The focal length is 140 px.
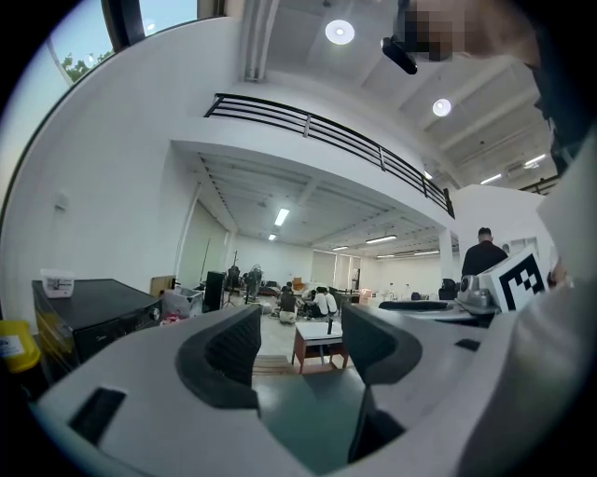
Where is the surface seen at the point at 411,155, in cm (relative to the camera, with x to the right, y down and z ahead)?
(310.2, -230.6, 304.4)

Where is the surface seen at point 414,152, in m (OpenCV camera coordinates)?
(3.360, -2.520, 3.154)

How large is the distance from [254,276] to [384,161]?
3.59 metres

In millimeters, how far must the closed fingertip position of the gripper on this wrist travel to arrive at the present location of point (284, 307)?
3584

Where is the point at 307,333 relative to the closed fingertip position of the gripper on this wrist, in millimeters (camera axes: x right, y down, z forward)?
(50, 986, 1209)

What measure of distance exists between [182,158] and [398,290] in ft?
28.61

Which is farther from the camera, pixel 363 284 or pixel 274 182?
pixel 363 284

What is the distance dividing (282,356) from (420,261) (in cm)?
707.4

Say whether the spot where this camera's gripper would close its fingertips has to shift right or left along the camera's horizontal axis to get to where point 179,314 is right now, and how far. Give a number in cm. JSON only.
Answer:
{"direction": "left", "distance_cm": 162.5}

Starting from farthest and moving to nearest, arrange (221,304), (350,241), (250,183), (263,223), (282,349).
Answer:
(350,241) > (263,223) > (221,304) > (250,183) > (282,349)

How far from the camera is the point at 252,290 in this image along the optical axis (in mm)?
2881

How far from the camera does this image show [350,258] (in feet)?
22.04

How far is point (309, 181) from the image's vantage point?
87.49 inches

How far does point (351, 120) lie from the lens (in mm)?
2460

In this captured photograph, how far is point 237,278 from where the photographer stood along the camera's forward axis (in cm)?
500.1

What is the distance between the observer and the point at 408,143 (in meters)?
3.02

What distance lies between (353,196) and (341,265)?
4732 mm

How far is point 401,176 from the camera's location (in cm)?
245.4

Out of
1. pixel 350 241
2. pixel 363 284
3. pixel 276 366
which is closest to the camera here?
pixel 276 366

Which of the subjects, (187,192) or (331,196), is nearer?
(187,192)

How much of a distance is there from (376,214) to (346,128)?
6.631 feet

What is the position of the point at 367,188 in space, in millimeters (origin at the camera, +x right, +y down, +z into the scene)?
(926, -682, 1843)

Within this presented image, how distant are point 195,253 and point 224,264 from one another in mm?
2503

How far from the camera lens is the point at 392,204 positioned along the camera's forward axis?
2101mm

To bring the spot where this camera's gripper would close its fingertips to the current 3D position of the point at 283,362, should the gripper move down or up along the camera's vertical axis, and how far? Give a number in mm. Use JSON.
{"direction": "down", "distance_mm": 1707}

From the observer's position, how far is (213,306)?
9.160 feet

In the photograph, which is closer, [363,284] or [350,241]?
[350,241]
